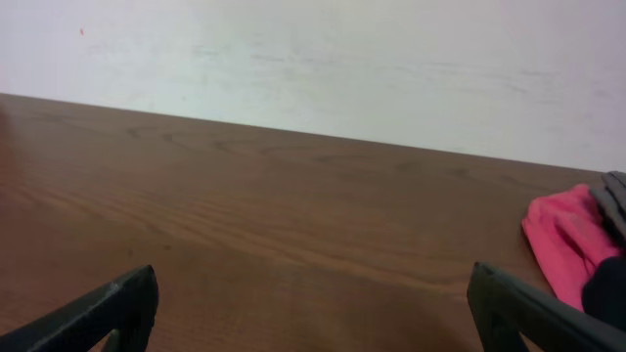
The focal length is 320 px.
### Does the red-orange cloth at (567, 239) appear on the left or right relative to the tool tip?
For the red-orange cloth at (567, 239), it's right.

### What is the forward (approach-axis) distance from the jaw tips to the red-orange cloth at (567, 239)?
0.228 meters from the fingertips.

